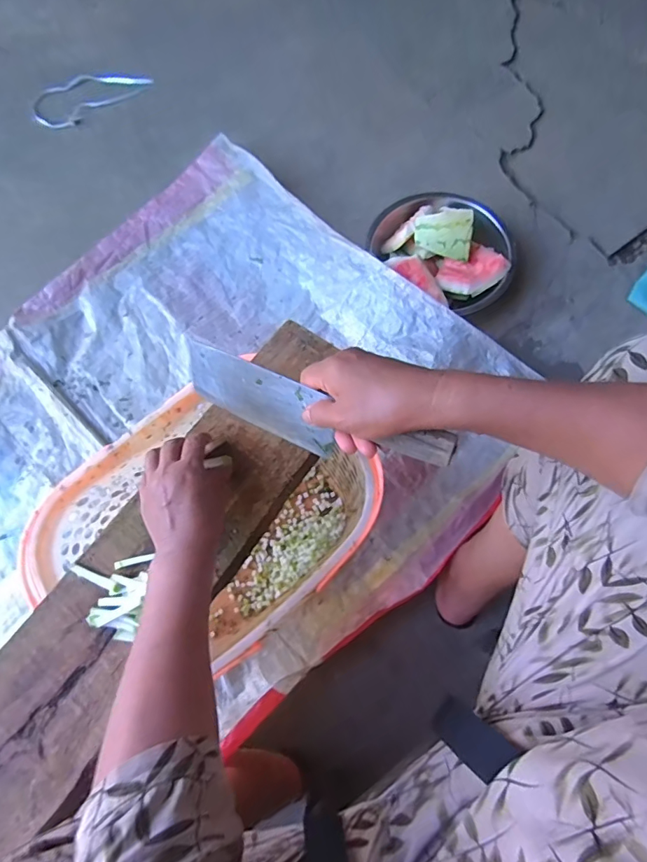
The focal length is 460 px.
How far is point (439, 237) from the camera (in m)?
0.805
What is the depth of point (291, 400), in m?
0.409
